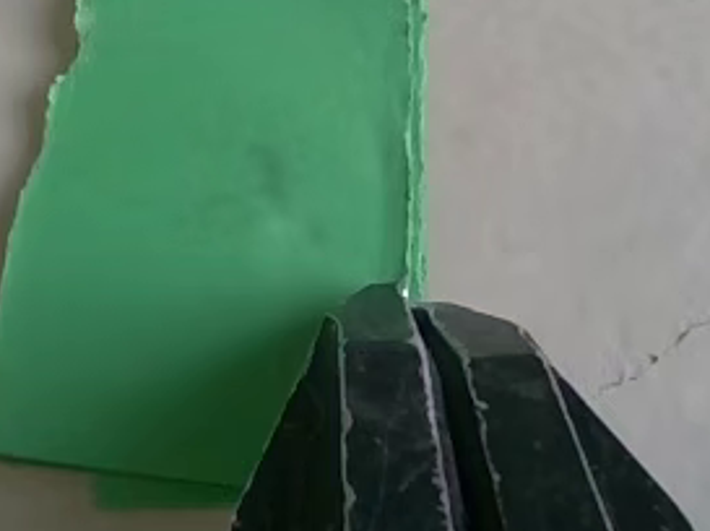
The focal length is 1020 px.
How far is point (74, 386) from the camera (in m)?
0.10
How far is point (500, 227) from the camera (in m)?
0.12
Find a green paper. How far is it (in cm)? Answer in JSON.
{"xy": [227, 173], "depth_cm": 11.0}
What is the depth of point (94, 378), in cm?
10.0
